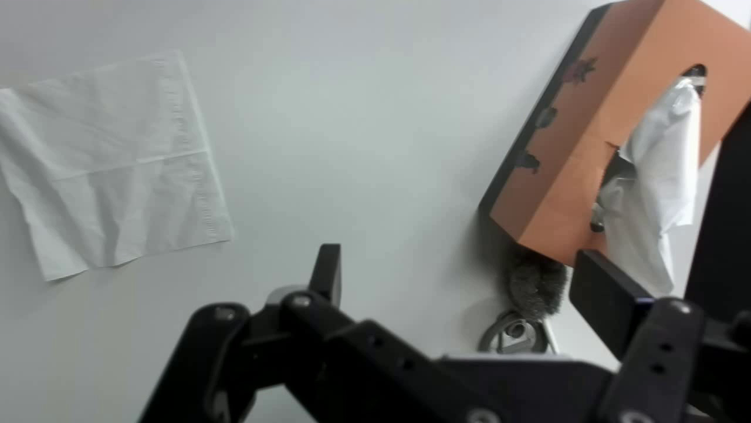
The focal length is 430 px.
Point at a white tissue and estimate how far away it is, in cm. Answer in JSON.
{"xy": [108, 169], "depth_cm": 46.6}
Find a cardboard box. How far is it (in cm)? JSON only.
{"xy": [645, 39], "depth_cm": 34.2}
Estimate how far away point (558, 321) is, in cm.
55.7
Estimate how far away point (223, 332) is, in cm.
10.0
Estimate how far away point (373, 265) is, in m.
0.522
